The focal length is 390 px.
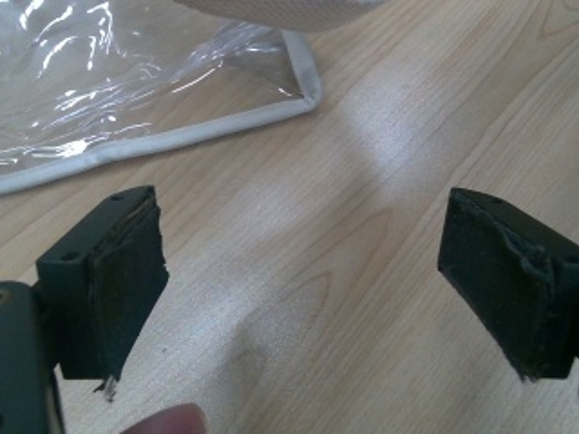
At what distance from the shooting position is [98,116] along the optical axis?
0.20 metres

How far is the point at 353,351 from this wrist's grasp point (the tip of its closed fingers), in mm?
63

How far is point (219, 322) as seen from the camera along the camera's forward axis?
6.03 inches

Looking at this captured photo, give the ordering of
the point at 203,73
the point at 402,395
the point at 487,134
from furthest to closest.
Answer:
the point at 203,73, the point at 487,134, the point at 402,395

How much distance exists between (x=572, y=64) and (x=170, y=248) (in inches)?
8.73

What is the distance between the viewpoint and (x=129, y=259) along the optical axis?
3.35 inches

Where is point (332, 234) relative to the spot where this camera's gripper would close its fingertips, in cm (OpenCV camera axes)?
(1.2, 0.5, 5.6)

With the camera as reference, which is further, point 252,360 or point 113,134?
point 113,134

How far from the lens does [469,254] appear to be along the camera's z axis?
0.10 meters

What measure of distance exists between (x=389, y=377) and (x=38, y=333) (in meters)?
0.12

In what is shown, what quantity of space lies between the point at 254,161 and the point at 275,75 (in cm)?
5.2

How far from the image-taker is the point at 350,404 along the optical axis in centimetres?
13.9

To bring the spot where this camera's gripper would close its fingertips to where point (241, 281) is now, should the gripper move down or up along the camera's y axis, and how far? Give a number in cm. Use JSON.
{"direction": "down", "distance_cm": 2.4}

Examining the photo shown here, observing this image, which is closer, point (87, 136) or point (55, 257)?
point (55, 257)

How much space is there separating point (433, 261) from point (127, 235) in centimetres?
12.2

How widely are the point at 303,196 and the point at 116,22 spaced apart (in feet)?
0.54

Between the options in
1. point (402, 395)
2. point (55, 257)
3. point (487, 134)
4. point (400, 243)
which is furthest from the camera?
point (487, 134)

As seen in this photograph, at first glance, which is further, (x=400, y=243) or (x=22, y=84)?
(x=22, y=84)

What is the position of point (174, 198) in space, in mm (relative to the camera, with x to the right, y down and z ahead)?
(-53, -9, 179)

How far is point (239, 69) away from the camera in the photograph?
8.21 inches

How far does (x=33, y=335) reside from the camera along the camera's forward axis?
59 millimetres

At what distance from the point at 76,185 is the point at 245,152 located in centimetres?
8.2

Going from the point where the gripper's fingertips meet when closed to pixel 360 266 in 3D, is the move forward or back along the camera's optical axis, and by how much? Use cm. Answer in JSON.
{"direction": "forward", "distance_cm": 5.0}

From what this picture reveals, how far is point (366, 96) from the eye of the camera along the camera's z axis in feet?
0.66

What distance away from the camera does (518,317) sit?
8.2 cm

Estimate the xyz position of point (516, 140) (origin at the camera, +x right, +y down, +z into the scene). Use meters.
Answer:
(0.106, -0.036, 0.187)

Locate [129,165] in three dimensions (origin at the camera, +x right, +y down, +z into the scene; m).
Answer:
(-0.077, -0.025, 0.187)
